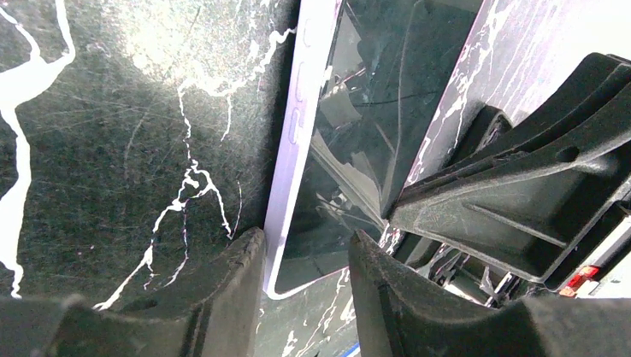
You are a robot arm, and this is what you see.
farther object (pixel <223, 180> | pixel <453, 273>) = pixel <453, 273>
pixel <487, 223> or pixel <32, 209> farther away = pixel <487, 223>
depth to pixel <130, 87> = 3 inches
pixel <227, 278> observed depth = 4 inches
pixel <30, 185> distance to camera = 3 inches
